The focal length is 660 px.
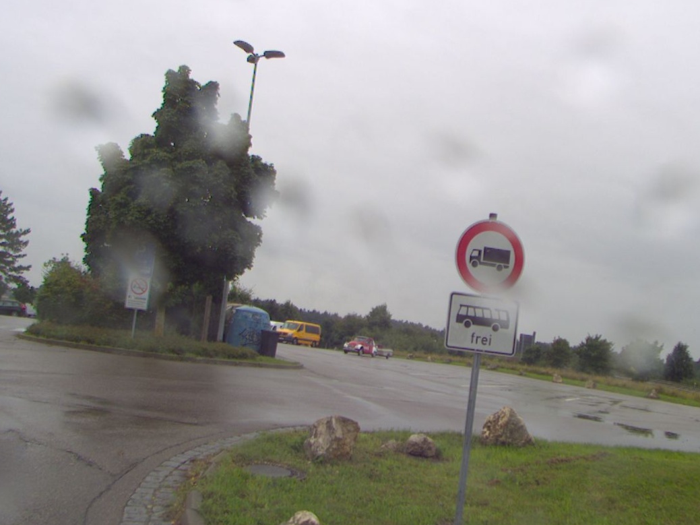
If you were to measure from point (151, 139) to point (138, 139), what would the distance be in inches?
35.7

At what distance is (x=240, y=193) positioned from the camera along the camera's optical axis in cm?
1917

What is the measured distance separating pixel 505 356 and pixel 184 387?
7.91 metres

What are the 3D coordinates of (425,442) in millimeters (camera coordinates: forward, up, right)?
(8007, -2138, 931)

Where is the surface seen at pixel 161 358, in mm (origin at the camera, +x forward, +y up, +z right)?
(17376, -2428, -4847)

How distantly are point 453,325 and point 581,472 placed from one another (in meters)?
3.57

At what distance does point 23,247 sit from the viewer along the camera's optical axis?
73588 mm

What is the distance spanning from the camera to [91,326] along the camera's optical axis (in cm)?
2145

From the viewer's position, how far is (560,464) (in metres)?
7.91

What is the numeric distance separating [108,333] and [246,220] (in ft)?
16.1

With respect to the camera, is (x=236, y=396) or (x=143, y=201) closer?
(x=236, y=396)

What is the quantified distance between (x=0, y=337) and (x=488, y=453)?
1486cm

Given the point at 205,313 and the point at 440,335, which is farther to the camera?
the point at 205,313

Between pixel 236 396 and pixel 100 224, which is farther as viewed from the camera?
pixel 100 224

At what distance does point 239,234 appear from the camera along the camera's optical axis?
1855 centimetres

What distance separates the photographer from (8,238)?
237 ft

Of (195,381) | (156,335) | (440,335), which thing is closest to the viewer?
(440,335)

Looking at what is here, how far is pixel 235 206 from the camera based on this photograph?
1961cm

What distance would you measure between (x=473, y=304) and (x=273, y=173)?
49.8ft

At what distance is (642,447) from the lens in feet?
34.7

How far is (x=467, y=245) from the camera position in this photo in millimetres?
5331

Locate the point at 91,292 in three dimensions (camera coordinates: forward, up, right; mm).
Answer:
(23059, -1014, -8698)

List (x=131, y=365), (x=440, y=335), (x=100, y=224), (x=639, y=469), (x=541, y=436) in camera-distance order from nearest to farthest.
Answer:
(x=440, y=335), (x=639, y=469), (x=541, y=436), (x=131, y=365), (x=100, y=224)
